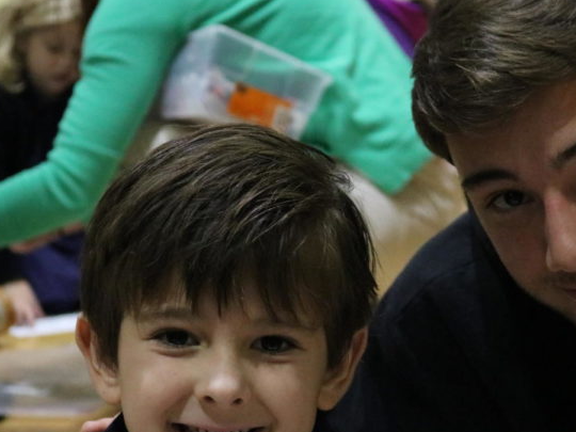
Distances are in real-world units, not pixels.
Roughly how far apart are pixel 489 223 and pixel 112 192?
38 cm

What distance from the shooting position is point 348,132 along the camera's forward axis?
7.21 feet

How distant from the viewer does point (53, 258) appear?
3.29 metres

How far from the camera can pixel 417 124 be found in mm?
1292

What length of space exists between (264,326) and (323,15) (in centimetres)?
122

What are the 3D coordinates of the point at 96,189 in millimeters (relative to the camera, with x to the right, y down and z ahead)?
(-344, -48, 2209)

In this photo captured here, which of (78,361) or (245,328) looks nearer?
(245,328)

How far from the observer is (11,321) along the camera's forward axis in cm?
316

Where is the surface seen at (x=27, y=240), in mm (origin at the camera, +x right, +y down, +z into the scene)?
(-497, 47, 2348)

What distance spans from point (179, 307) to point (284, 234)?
110 mm

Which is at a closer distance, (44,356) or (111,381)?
(111,381)

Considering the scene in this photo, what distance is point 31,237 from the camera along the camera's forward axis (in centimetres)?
229

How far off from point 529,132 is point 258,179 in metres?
0.27

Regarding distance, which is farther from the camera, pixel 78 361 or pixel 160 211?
pixel 78 361

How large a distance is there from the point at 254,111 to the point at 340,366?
42.7 inches

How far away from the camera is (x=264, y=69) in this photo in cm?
214

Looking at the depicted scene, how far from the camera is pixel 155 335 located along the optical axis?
1.07m

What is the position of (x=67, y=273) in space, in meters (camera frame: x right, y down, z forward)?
(-0.59, 0.15, 3.28)

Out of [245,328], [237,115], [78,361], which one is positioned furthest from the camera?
[78,361]

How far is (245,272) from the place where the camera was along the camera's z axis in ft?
3.41

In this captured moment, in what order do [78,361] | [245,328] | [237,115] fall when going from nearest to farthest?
1. [245,328]
2. [237,115]
3. [78,361]

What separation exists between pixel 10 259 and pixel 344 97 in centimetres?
145

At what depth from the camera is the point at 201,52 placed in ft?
6.95
